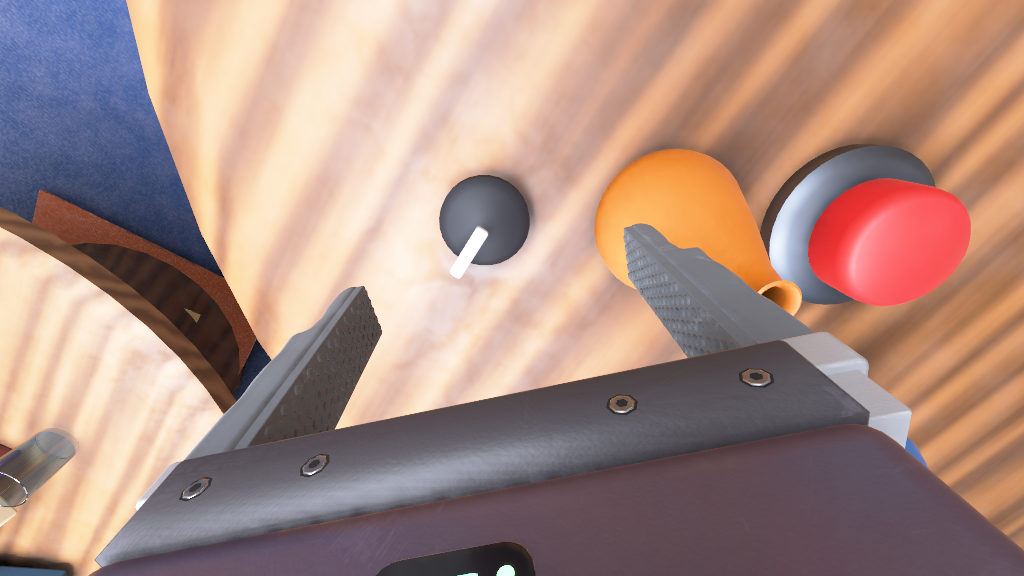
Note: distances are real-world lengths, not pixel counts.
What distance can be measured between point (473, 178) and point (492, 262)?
53 mm

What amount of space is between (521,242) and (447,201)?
0.169 ft

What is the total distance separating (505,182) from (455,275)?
0.064 meters

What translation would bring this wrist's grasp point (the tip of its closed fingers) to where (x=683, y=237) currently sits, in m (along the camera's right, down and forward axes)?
(0.089, -0.022, 0.022)

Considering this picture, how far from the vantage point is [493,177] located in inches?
10.15

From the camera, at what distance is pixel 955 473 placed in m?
0.381

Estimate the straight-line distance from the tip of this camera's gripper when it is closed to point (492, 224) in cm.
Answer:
8.2

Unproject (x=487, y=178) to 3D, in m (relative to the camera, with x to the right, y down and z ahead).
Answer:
(-0.014, -0.065, 0.255)

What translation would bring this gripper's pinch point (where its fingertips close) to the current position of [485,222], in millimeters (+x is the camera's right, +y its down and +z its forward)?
(-10, -36, 72)

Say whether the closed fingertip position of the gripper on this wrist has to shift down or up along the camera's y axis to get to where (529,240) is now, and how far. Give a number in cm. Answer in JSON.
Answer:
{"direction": "up", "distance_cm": 2.9}

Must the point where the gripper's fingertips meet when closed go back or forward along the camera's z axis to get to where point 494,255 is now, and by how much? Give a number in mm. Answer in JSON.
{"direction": "forward", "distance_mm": 83}

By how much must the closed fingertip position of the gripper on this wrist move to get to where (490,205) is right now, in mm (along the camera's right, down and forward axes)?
(-7, -46, 70)

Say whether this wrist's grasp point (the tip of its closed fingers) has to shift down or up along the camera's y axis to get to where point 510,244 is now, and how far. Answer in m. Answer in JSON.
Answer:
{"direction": "up", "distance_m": 0.024}

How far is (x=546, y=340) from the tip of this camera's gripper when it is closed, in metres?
0.137

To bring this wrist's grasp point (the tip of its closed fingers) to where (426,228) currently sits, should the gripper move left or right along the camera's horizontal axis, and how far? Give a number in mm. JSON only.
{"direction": "left", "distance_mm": 49}

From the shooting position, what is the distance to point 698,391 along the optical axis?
66mm

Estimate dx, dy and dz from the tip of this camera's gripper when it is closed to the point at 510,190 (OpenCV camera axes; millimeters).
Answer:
(5, -55, 71)

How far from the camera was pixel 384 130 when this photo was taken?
0.253 metres

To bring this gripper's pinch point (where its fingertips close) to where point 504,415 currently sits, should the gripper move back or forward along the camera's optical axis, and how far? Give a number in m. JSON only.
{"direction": "back", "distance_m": 0.115}

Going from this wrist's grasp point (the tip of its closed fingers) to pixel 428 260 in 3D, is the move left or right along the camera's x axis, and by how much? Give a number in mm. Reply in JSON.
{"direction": "left", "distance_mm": 49}
